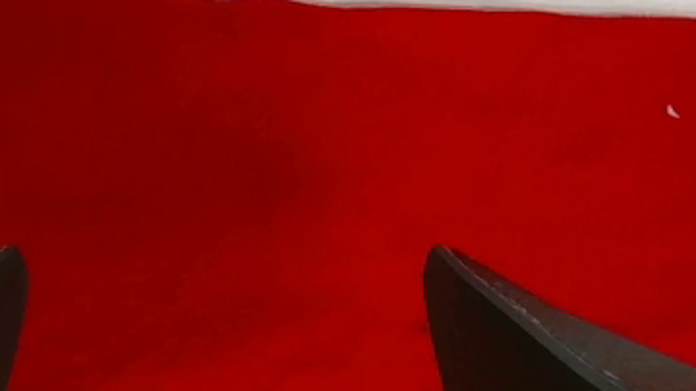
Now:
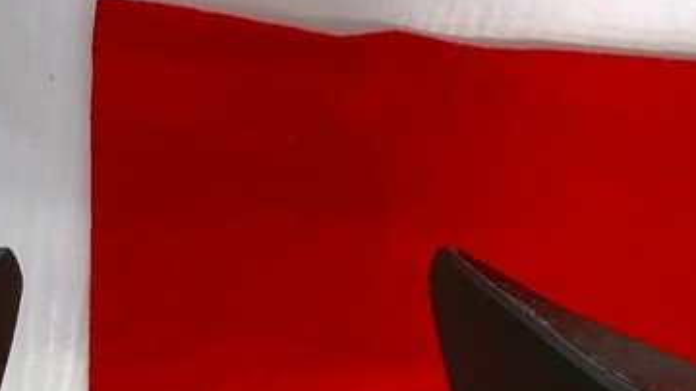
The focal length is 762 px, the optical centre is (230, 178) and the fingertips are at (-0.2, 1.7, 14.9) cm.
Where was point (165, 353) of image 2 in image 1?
[75, 338]
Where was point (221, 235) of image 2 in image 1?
[122, 210]
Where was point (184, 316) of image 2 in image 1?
[92, 298]
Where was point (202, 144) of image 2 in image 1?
[97, 118]
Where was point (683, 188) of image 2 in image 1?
[517, 125]
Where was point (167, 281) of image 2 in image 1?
[73, 266]
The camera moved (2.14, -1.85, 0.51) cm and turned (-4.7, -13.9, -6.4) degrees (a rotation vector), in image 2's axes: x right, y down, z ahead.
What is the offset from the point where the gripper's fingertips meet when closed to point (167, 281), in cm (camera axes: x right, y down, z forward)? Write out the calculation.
Same point in image 1: (73, 266)
Lens distortion: small
Without the rotation = (73, 266) rotated by (4.7, 13.9, 6.4) degrees = (255, 194)
Shift in x = 255 - 167 = 88 px
Pixels from centre = 255 - 230 = 25 px
Depth = (focal length × move right - pixels from centre × move ahead) / shift = (762 × 2.14 - 25 × 0.51) / 88 = (1630.68 - 12.75) / 88 = 1617.93 / 88 = 18.4 cm
Right of the camera = (x - centre x) × depth / focal length = (167 - 230) × 18.4 / 762 = -1.5 cm
Down from the camera = (y - centre y) × depth / focal length = (281 - 178) × 18.4 / 762 = 2.5 cm
From the fingertips = (right, down, depth) - fingertips = (-1.5, 2.5, 18.4) - (-0.2, 1.7, 14.9) = (-1.3, 0.8, 3.5) cm
Is that point where the fingertips would close? no
